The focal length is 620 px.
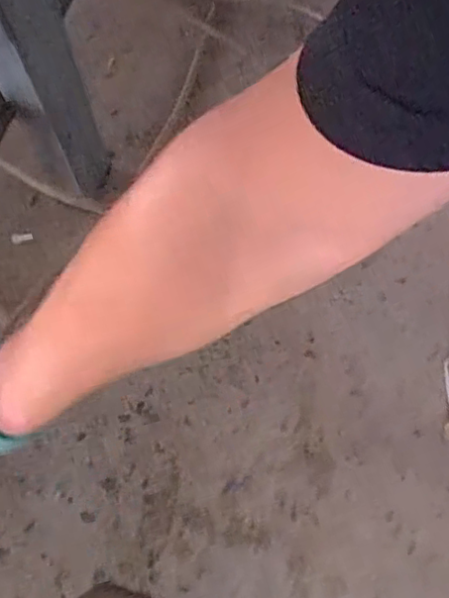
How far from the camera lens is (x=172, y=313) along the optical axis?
308 mm

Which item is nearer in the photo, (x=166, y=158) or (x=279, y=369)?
(x=166, y=158)

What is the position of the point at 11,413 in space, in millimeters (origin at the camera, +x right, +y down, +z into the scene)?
(-143, 77, 410)

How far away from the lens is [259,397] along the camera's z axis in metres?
0.565

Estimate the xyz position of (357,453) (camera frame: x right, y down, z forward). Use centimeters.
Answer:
(11.9, 14.0, 56.2)

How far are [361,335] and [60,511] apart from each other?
1.019 ft

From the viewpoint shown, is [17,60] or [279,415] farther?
[279,415]

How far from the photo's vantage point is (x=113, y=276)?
0.303 meters

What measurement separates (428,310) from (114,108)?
40.1 cm

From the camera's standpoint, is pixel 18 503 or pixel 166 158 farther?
pixel 18 503

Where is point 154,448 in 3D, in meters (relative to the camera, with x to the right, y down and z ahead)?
(-0.064, 0.136, 0.557)

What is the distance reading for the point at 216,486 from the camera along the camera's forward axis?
1.809ft

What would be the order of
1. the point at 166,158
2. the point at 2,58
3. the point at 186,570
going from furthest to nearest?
the point at 186,570 → the point at 2,58 → the point at 166,158

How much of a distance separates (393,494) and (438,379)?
11.1cm

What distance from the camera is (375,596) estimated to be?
524mm

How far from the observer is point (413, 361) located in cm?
57.4

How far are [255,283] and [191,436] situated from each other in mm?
298

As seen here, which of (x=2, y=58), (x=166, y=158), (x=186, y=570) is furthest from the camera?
(x=186, y=570)

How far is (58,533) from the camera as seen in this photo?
1.749 feet

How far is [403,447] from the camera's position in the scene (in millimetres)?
567

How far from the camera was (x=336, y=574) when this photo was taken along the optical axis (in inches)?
20.95

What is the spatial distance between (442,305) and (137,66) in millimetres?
424

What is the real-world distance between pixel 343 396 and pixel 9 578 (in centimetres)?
33.0
